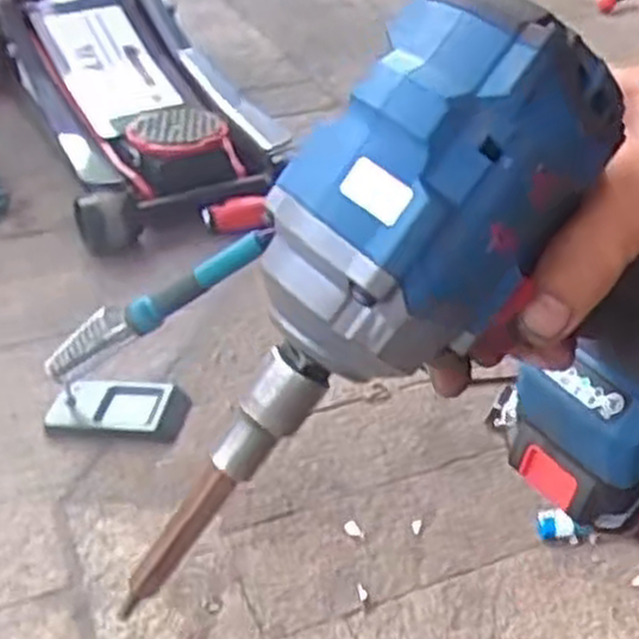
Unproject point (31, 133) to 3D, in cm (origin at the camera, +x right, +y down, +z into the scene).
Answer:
(-34.0, -21.6, 113.5)

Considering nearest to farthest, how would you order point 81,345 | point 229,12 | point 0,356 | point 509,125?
point 509,125 < point 81,345 < point 0,356 < point 229,12

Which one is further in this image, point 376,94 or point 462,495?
point 462,495

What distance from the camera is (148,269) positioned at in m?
0.935

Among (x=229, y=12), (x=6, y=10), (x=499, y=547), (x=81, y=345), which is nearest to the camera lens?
(x=499, y=547)

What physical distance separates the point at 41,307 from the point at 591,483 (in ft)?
2.052

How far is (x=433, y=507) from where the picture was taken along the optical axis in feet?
2.158

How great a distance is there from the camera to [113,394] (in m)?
0.754

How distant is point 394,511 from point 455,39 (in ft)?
1.528

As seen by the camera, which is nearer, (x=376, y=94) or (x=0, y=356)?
(x=376, y=94)

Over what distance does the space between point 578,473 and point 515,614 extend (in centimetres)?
24.1

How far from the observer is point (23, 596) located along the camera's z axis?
60.1 centimetres

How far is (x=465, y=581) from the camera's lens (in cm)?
59.7

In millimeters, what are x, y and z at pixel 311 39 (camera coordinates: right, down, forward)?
(-10, -417, 1433)

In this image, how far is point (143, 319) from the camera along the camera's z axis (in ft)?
2.239

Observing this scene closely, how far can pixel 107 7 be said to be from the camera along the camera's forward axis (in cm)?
116.2

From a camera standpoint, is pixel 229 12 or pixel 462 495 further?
pixel 229 12

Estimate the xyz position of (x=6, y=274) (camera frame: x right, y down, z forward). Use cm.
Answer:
(-29.9, -4.1, 90.3)

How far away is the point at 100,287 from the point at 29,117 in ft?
1.173

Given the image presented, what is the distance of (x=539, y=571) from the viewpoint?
0.600 m

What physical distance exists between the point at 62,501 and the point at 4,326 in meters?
0.241

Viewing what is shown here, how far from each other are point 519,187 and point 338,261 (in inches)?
1.98

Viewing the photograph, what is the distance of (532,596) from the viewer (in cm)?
58.5
